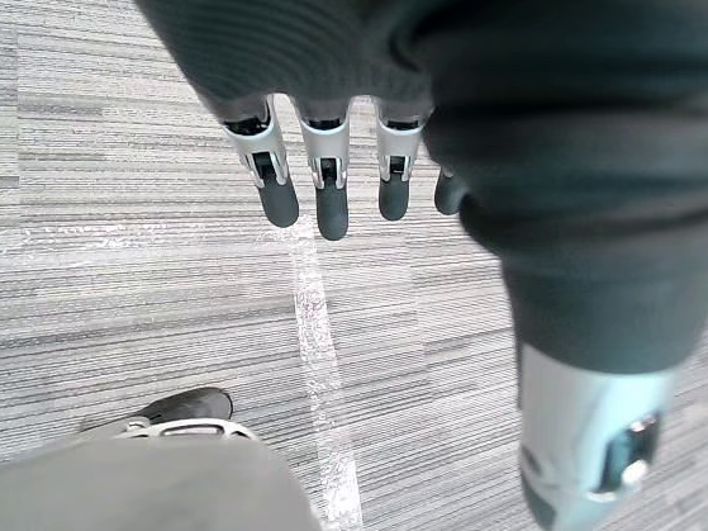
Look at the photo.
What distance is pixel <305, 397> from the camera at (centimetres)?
54.8
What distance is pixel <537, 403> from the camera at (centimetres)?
5.9
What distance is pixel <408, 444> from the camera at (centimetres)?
58.9
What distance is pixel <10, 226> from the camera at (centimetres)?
47.5
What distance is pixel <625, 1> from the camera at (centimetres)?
3.5
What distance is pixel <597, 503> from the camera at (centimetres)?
5.9
